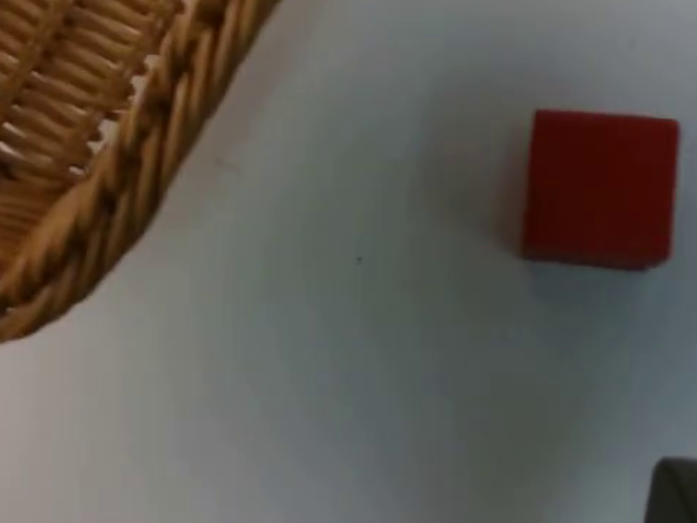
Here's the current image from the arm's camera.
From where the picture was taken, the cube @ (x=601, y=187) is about 0.300 meters away.
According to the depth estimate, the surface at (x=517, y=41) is 0.363 meters from the camera.
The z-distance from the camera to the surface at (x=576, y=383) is 0.341 meters.
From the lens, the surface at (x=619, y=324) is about 0.341 meters away.
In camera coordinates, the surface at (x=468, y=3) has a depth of 0.368 meters.
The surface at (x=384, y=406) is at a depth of 0.350 meters.
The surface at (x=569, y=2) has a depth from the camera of 0.363 meters.
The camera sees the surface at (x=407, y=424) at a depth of 0.348 meters.
